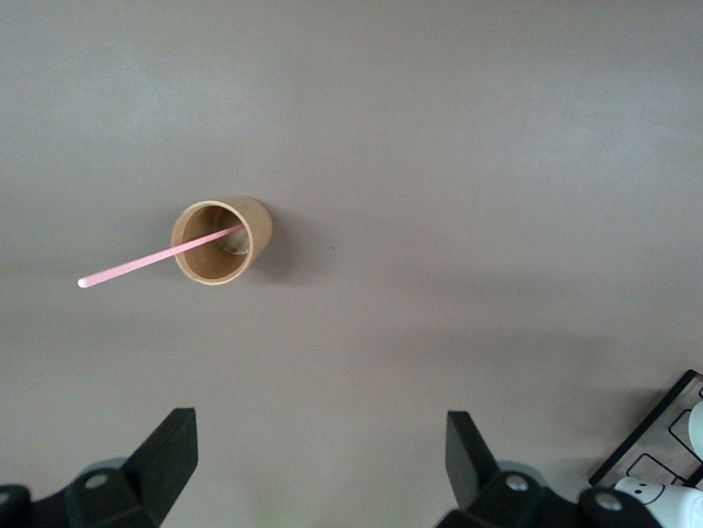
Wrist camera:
In end-effector terms, how much left/right and up/down until the tool tip points at the pink chopstick at pixel (99, 277)? Measure in centimetres. Answer: 18.0 centimetres left; 3.2 centimetres up.
By how much should the gripper move forward to bring its tips level with the pink chopstick at pixel (99, 277)? Measure in centimetres. Answer: About 16.2 centimetres.
